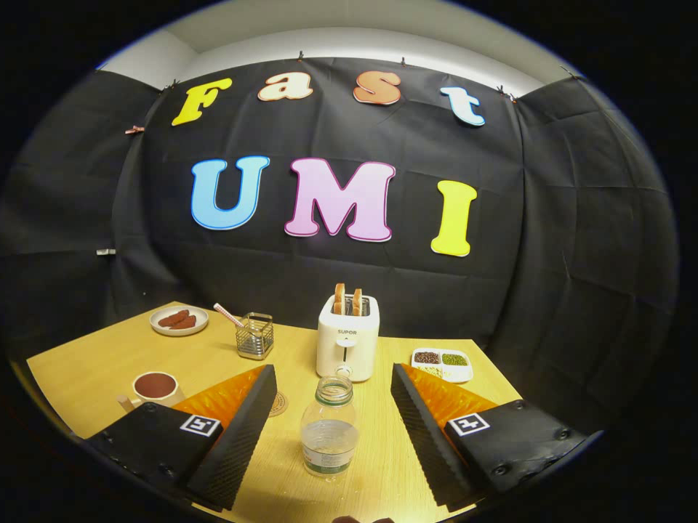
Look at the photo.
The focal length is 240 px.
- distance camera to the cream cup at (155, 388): 21 cm.
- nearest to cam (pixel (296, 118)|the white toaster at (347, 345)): The white toaster at (347, 345).
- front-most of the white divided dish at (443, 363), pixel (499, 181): The white divided dish at (443, 363).
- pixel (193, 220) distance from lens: 73 cm.
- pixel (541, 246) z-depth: 68 cm.
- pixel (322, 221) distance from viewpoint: 72 cm.
